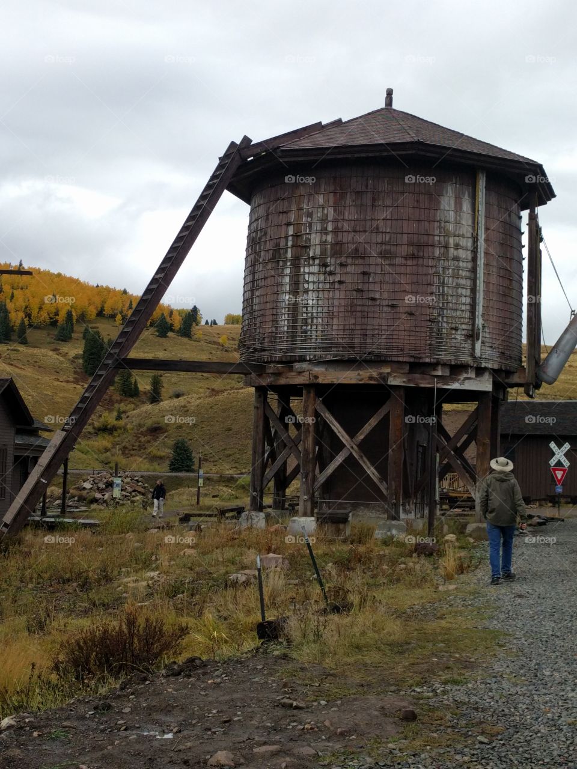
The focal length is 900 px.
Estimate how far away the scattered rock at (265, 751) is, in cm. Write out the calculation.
Edges: (252, 750), (280, 749)
Physical span ≈ 16.3 cm
Span in pixels = √((280 - 252)² + (750 - 749)²) = 28 px
Depth = focal length × physical span / span in pixels = 900 × 16.3 / 28 = 523.9 cm
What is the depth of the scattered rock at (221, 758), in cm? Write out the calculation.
Edges: (206, 764), (235, 764)
Physical span ≈ 16.2 cm
Span in pixels = 235 - 206 = 29 px
Depth = focal length × physical span / span in pixels = 900 × 16.2 / 29 = 502.8 cm
